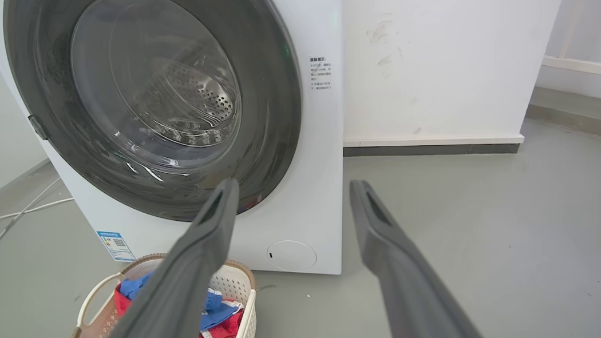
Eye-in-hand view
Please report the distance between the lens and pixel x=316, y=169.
19.8 inches.
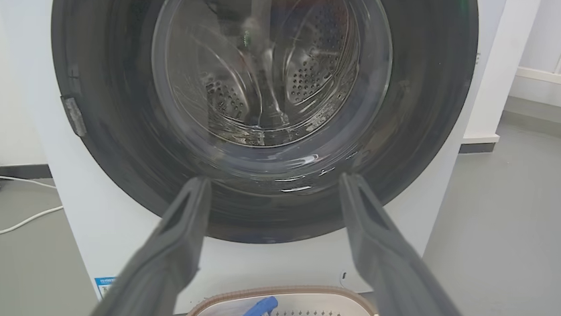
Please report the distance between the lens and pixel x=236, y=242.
19.7 inches.
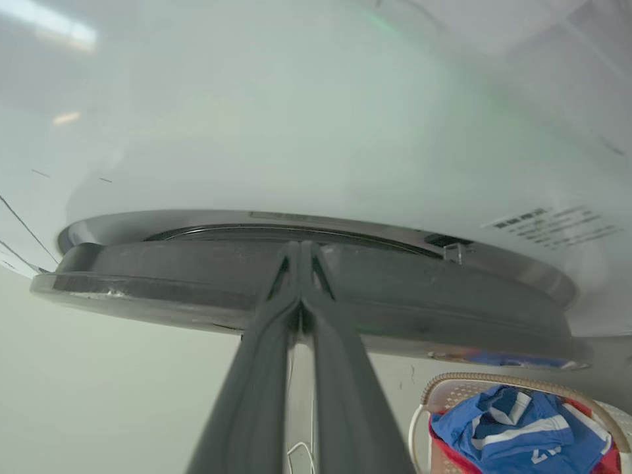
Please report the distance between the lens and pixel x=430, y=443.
23.0 inches.
